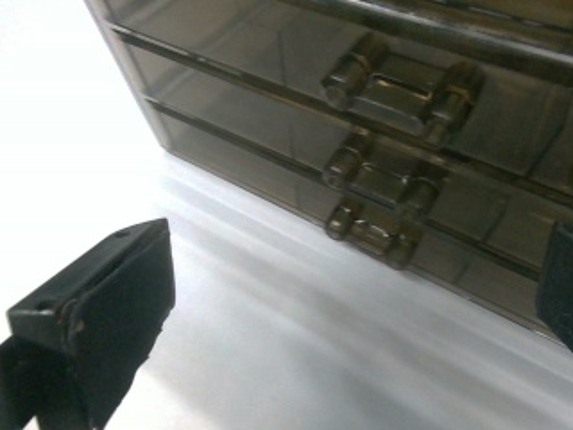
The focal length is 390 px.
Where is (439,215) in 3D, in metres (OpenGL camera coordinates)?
(0.050, 0.000, -0.123)

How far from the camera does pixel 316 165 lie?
0.14 meters

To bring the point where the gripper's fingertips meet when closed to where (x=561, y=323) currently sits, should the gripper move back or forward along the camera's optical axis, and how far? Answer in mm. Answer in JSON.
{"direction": "back", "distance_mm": 33}

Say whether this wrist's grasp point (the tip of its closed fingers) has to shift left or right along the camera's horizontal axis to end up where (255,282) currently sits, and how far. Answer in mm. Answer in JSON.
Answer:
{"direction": "left", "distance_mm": 30}

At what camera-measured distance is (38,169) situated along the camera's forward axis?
209 mm

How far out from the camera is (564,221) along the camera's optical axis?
9.7 cm

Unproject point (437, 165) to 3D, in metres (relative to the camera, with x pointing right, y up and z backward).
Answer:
(0.043, 0.014, -0.108)

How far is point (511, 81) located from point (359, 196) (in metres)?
0.06

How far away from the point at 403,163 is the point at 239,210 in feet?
0.29

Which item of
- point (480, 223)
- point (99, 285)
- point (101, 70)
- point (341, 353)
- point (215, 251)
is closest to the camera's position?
point (99, 285)

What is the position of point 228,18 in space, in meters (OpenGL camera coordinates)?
(-0.016, 0.056, -0.112)

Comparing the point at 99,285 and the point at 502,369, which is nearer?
the point at 99,285

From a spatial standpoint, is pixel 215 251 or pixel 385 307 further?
pixel 215 251

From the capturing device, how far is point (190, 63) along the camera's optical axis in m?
0.14

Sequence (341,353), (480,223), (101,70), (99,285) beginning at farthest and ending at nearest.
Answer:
(101,70)
(341,353)
(480,223)
(99,285)

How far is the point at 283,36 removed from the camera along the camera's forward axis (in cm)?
10.5

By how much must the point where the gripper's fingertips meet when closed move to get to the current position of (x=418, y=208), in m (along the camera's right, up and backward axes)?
(0.022, 0.008, -0.001)

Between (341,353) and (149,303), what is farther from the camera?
(341,353)

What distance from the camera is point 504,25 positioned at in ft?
0.24

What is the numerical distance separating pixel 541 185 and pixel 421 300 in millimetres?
72

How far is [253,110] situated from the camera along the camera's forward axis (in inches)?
5.43

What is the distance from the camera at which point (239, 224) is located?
0.18 metres

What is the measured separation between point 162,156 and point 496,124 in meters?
0.16

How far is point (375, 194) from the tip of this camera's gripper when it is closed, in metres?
0.02

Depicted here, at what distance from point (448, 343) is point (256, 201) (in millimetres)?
102

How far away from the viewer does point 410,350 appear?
14.1cm

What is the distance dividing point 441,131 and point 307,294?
0.303 ft
